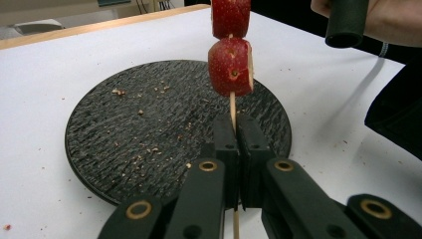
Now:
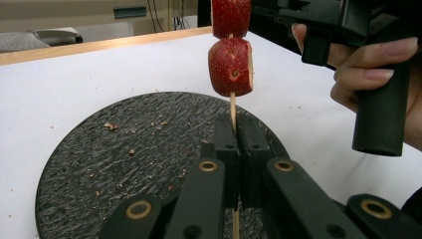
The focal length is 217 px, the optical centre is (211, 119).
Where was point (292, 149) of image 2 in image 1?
[284, 103]
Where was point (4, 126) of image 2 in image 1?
[19, 101]
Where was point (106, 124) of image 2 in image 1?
[114, 91]
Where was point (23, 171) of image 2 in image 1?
[45, 135]
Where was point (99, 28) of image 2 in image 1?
[83, 18]
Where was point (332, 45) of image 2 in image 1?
out of view
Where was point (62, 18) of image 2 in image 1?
[44, 9]
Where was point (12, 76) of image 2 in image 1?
[14, 58]
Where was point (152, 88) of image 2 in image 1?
[151, 59]
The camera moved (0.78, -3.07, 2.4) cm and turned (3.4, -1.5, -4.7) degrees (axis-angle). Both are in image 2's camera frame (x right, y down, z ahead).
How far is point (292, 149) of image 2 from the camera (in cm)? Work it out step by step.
Match in image 1: (284, 103)
Lens distortion: small
Without the rotation = (284, 103) rotated by (-3.4, 1.5, 4.7) degrees = (291, 122)
Parallax in y = 122 - 149 = -27 px
Pixels from centre = 122 - 119 = 3 px
Depth = (focal length * move down - pixels from centre * move ahead) / parallax = (217 * (-3.07) - 3 * 2.4) / (-27) = (-666.19 - 7.2) / (-27) = -673.39 / (-27) = 24.9 cm
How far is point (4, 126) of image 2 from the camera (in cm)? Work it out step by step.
Match in image 1: (19, 101)
Lens distortion: small
Without the rotation = (19, 101) rotated by (-3.4, 1.5, 4.7) degrees = (31, 99)
Parallax in x = 31 - 4 = 27 px
Pixels from centre = 31 - 211 = -180 px
Depth = (focal length * move right - pixels from centre * move ahead) / parallax = (217 * 0.78 - (-180) * 2.4) / 27 = (169.26 - (-432)) / 27 = 601.26 / 27 = 22.3 cm
